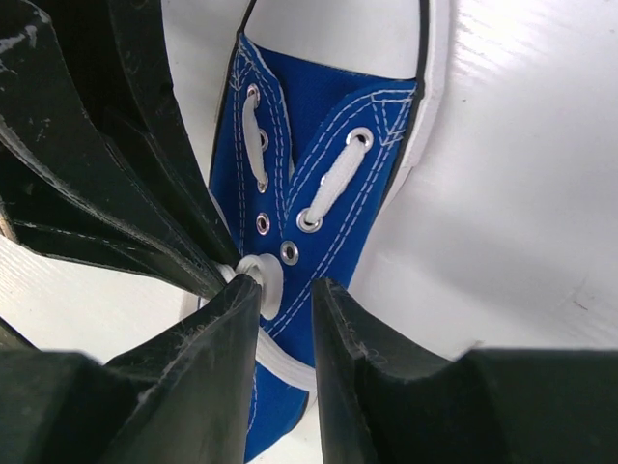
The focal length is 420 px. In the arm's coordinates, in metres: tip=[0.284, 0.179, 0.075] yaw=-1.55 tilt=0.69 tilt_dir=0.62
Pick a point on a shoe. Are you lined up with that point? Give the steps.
Shoe: at (332, 89)
Spot straight below the gripper: (297, 269)
Gap right in the picture ~ 0.007 m
Gap up in the picture ~ 0.066 m
Picture right, in the arm's axes = (cos(yaw), sin(yaw)) = (cos(-1.55), sin(-1.55)) = (0.021, -1.000)
Picture up, in the arm's axes = (-sin(yaw), cos(yaw)) = (1.000, 0.021)
Move = gap right * picture right + gap up * picture up = 0.007 * (0.021, -1.000) + 0.066 * (1.000, 0.021) = (0.066, -0.006) m
New position = tip + move = (0.284, 0.179) + (0.066, -0.006) = (0.350, 0.173) m
Distance to move = sqrt(0.066**2 + (-0.006)**2) = 0.066 m
Lined up (within 0.02 m)? 0.066 >= 0.02, so no
